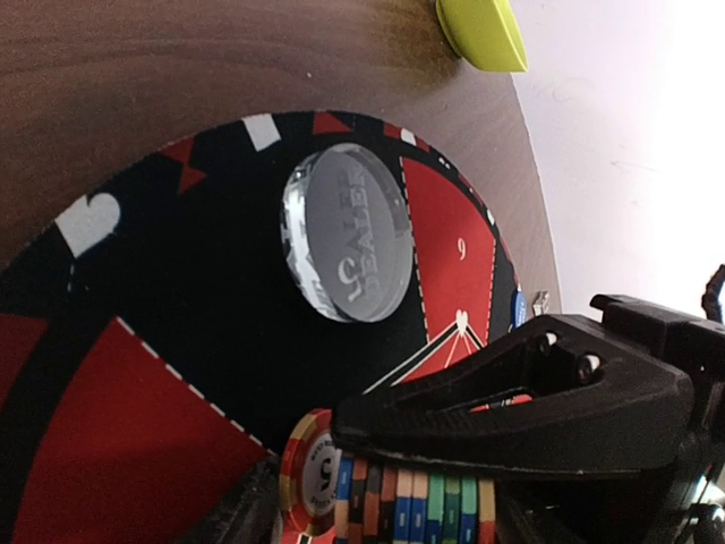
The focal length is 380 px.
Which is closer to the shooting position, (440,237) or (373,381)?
(373,381)

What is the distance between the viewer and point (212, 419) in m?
0.08

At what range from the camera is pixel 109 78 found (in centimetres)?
6.6

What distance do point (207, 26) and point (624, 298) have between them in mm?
157

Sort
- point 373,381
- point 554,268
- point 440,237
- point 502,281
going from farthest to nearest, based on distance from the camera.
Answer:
1. point 554,268
2. point 502,281
3. point 440,237
4. point 373,381

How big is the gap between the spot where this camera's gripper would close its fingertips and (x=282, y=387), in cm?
3.6

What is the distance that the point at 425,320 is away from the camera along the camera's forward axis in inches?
6.95

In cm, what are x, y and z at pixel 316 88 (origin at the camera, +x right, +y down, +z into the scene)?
(-2.1, -7.2, 12.9)

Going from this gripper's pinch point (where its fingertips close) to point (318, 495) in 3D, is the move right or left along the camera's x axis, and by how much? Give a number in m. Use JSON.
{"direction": "left", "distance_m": 0.017}

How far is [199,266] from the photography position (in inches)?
3.35

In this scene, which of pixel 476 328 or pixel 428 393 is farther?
pixel 476 328

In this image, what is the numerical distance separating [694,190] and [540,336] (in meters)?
0.64

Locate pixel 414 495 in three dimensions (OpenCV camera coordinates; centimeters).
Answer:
(0.8, 4.3, 6.9)

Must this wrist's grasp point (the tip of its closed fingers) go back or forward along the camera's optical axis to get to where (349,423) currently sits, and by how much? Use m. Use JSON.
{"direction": "back", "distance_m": 0.017}

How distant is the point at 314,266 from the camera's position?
0.11m

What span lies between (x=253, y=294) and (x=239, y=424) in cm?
3.4

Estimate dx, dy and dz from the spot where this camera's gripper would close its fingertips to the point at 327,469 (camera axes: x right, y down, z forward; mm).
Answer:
(-15, 4, 13)

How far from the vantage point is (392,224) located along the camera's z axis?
5.64 inches

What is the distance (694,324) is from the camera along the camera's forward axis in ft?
0.23

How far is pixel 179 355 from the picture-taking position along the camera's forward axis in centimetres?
7.8

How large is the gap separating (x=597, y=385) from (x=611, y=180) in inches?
24.34

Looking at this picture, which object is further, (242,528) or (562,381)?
(562,381)

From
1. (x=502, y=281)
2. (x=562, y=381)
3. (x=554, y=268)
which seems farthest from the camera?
(x=554, y=268)

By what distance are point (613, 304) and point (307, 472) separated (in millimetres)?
104

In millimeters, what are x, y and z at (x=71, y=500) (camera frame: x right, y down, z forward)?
(-60, 43, 51)

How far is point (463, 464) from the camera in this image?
0.07m

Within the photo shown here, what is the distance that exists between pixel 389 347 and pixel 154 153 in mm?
108
